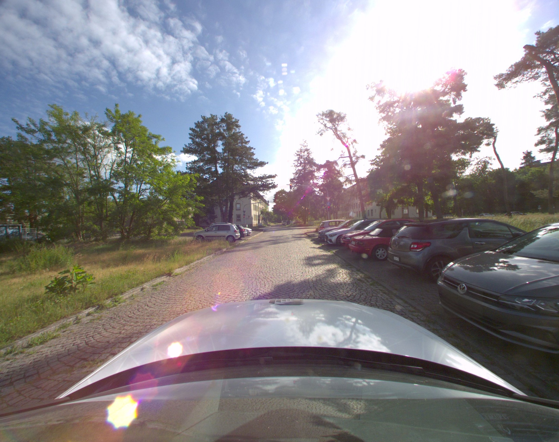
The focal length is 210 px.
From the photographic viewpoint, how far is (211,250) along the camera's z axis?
1110 cm

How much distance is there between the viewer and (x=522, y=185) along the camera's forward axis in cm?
7601

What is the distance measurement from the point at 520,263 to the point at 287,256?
7.10 m

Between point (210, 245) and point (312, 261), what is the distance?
7345 millimetres

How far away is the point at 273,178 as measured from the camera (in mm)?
38889

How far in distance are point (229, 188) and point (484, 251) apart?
1342 inches

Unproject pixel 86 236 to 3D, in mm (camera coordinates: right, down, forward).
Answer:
(-13863, 1158, 14752)

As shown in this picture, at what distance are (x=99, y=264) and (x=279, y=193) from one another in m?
68.2

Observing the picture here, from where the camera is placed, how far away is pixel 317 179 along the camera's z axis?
56.2 metres

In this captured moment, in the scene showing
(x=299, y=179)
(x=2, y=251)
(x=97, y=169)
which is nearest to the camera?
(x=2, y=251)

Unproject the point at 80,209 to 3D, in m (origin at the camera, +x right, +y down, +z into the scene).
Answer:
(-14.40, -0.75, 14.82)

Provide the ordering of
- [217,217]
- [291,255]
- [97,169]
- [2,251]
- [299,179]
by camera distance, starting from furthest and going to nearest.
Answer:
[217,217] → [299,179] → [97,169] → [2,251] → [291,255]

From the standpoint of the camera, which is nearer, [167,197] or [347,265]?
[347,265]

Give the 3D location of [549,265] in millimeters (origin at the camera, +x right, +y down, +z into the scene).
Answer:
(3155, 531, 2478)

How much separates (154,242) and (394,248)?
49.0ft

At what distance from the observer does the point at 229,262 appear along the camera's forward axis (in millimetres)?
8206

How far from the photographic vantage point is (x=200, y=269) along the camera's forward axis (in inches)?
292

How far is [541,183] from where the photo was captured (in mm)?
70365

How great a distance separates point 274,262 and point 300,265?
111 centimetres

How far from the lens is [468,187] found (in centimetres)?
7689

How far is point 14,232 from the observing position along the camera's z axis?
47.4 ft

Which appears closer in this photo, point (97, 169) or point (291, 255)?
point (291, 255)

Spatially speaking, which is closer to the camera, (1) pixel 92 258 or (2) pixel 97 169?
(1) pixel 92 258
